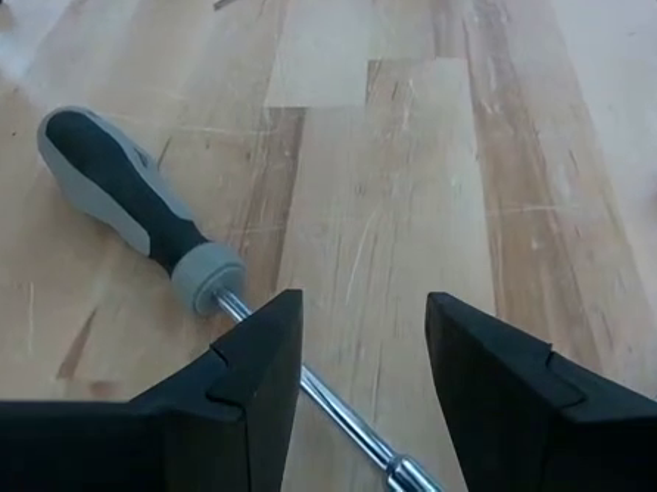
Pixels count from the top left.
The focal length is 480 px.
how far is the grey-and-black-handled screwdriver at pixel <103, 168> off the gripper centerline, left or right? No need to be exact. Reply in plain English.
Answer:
About 8 cm left.
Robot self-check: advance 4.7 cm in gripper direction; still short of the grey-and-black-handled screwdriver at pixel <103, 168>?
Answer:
yes
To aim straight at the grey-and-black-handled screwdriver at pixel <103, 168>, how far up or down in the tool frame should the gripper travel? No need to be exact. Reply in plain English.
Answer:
Roughly 2 cm up.
